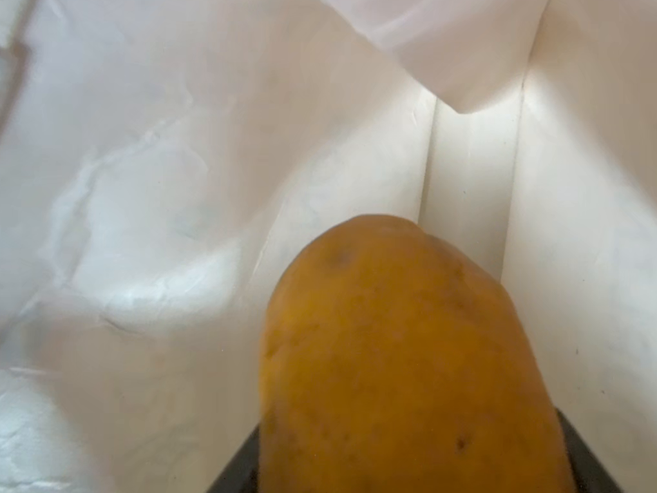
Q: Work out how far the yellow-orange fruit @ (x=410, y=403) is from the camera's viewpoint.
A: Maybe 2.8 inches.
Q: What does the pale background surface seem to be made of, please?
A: It seems to be made of thin, slightly shiny paper or plastic.
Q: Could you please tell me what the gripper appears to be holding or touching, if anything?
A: Apparently a yellow-orange, potato- or fruit-like object
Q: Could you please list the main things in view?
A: A yellow-orange rounded object, whitish sheet-like material, dark gripper parts
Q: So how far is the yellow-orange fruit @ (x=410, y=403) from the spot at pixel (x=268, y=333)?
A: Looks like 1.3 inches.
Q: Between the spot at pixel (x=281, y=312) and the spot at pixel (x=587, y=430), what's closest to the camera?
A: The spot at pixel (x=281, y=312), by the look of it.
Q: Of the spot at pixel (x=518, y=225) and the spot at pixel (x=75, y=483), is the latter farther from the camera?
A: No
